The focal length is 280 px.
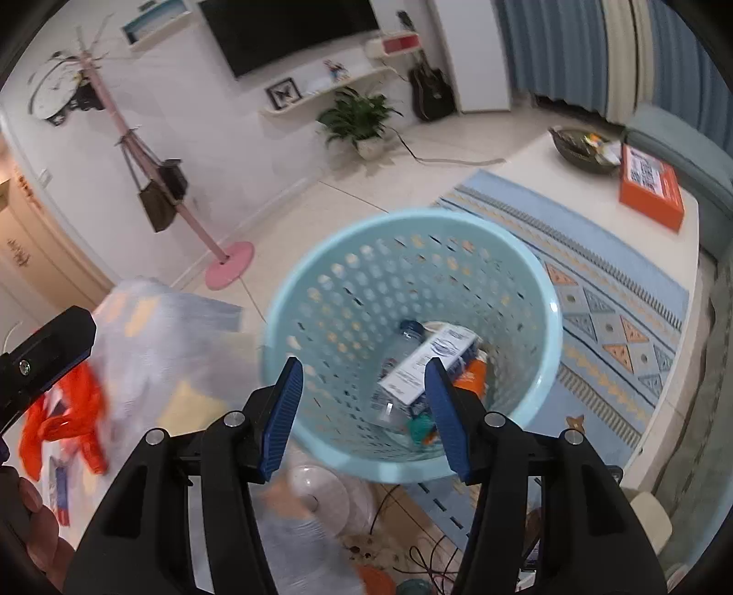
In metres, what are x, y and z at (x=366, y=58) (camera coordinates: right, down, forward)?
(0.000, -1.639, 1.423)

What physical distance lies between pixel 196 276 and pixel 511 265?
1817 millimetres

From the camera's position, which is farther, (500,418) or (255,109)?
(255,109)

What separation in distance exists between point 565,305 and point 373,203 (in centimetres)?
118.1

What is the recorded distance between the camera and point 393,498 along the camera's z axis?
0.34 metres

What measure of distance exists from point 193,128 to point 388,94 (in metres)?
1.36

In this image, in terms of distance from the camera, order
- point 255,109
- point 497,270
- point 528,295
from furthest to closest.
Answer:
point 255,109 > point 497,270 > point 528,295

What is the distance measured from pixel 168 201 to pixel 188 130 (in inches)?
17.60

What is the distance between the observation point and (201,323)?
200mm

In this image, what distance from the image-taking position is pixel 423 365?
32.4 cm

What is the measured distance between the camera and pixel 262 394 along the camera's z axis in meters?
0.09

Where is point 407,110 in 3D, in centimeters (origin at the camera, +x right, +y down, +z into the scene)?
(31.4, -145.9, 183.4)

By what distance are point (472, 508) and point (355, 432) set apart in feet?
0.71

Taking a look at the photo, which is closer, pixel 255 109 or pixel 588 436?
pixel 588 436

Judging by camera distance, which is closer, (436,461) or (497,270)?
(436,461)

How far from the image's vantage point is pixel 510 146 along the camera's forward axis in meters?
1.45

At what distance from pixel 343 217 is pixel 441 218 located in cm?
122.5

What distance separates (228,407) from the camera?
14.9cm

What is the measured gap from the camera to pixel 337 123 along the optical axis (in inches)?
58.54

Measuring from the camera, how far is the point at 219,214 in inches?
59.43

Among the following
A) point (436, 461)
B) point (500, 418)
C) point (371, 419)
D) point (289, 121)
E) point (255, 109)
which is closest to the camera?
point (500, 418)

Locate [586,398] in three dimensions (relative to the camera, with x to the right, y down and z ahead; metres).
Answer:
(0.341, 0.157, 0.319)

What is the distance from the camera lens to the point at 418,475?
149 mm
